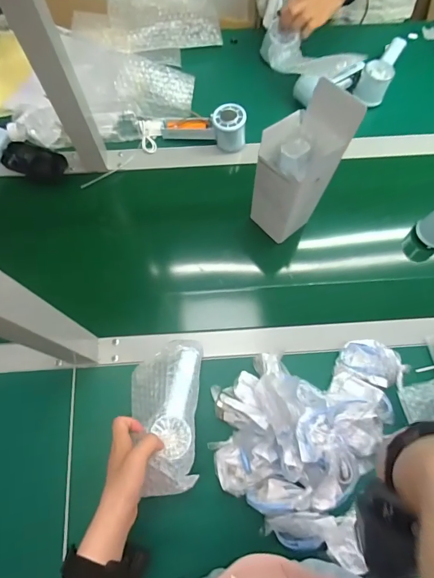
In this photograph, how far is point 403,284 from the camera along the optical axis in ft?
3.676

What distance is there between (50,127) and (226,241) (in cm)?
48.7

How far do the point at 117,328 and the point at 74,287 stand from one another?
16.7cm

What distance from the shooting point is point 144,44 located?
73.2cm

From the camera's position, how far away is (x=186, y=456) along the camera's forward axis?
451 mm

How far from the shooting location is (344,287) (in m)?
1.327

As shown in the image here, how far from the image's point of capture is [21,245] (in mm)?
895

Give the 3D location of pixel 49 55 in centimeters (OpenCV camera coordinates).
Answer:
(-20.3, -28.3, 45.8)

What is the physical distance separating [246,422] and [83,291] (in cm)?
63.0

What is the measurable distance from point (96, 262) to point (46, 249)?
4.75 inches

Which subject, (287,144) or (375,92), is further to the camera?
(375,92)

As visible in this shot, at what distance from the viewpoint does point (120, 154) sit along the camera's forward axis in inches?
27.03

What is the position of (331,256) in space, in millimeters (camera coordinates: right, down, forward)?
(246, -70, 812)

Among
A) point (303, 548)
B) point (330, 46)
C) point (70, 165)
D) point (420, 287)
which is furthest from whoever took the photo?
point (420, 287)

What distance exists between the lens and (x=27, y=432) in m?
0.845

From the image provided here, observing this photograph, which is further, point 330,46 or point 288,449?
point 330,46

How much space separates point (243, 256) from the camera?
1.011 metres

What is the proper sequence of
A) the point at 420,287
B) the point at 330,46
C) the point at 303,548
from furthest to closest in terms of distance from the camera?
the point at 420,287, the point at 330,46, the point at 303,548

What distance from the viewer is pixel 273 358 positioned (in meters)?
0.523

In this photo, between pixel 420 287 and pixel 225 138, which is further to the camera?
pixel 420 287

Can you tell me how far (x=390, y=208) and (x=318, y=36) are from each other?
1.741 feet

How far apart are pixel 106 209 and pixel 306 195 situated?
0.562m

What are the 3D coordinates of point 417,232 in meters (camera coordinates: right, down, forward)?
(0.339, -0.096, 0.639)
